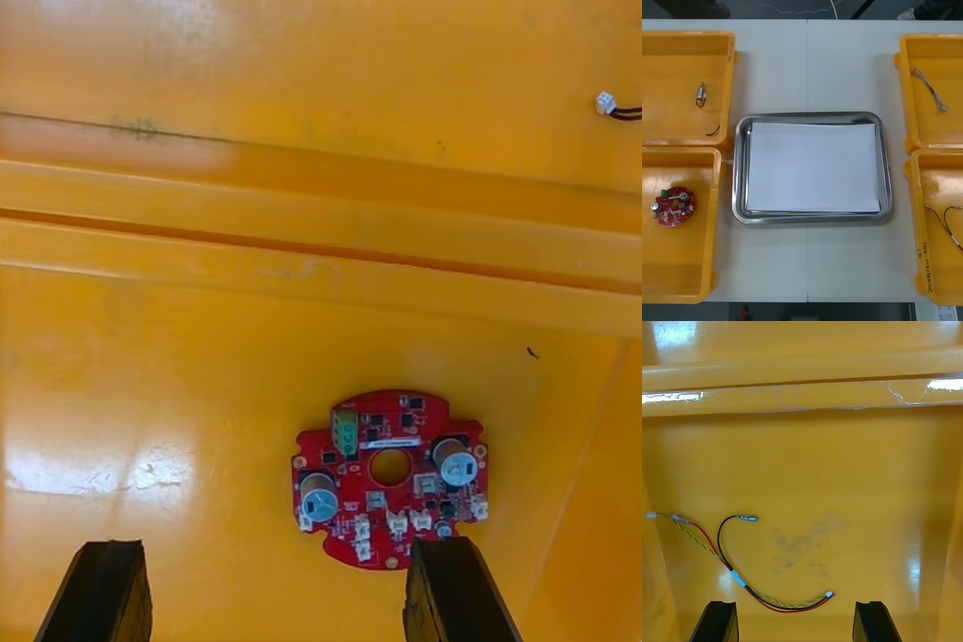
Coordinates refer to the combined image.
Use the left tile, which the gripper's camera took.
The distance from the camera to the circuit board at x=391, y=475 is 11 inches.
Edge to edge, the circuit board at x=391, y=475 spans 4 inches.
